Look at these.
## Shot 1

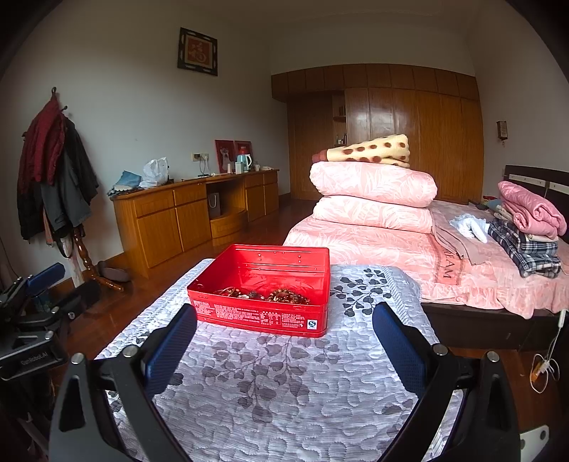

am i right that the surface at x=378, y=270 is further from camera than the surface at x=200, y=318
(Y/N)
Y
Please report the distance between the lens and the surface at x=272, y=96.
3396 mm
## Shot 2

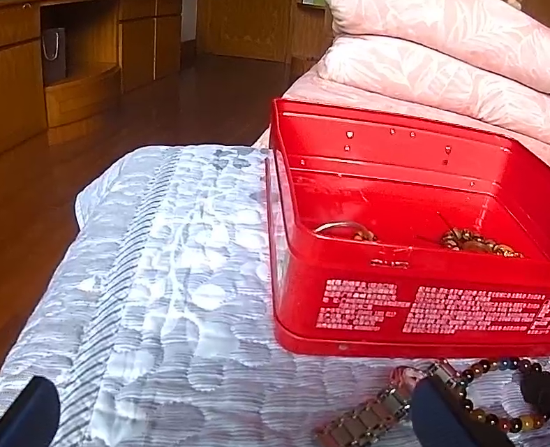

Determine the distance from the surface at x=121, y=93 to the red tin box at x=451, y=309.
2343 mm
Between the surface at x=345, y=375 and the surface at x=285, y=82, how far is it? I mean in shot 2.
3110 mm
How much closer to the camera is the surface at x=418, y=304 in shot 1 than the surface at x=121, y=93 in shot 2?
1821 mm
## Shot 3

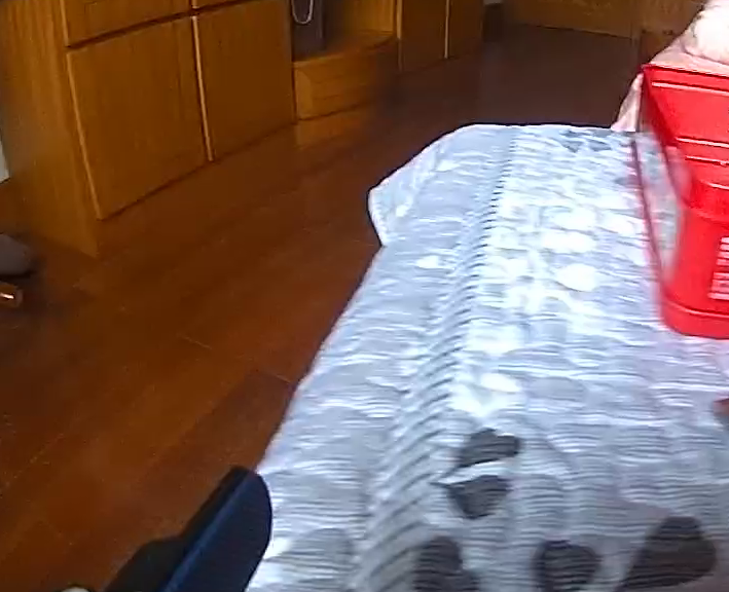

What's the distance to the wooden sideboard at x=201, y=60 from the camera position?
1543 mm
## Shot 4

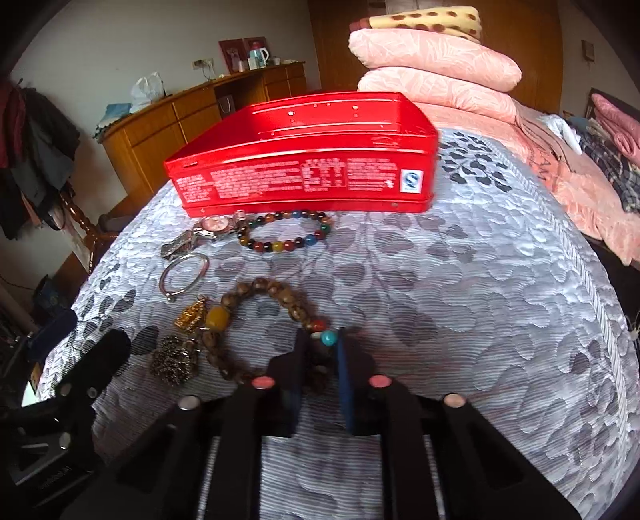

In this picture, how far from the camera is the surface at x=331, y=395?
108 mm
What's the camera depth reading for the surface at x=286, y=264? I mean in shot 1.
546 mm
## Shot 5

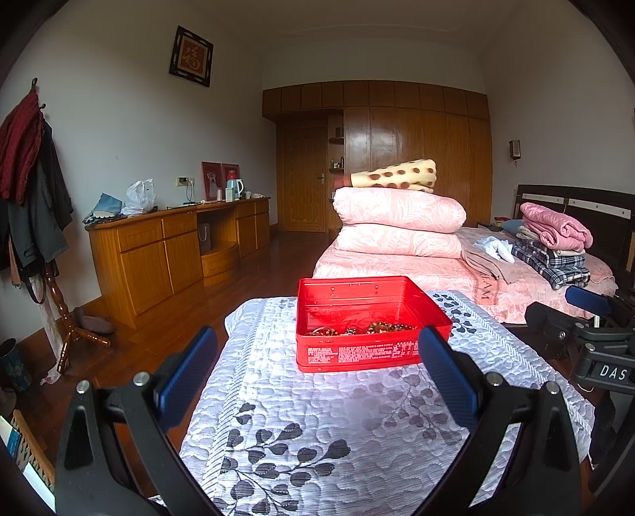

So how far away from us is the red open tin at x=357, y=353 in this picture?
332 mm
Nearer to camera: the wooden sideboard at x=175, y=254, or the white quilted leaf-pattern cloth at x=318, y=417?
the white quilted leaf-pattern cloth
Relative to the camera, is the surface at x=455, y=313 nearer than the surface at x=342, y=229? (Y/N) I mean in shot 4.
Y
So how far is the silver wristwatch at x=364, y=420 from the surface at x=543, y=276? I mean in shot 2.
116 mm
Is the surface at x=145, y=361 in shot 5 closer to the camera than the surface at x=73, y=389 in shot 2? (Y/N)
N
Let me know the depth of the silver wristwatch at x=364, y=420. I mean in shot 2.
161 mm
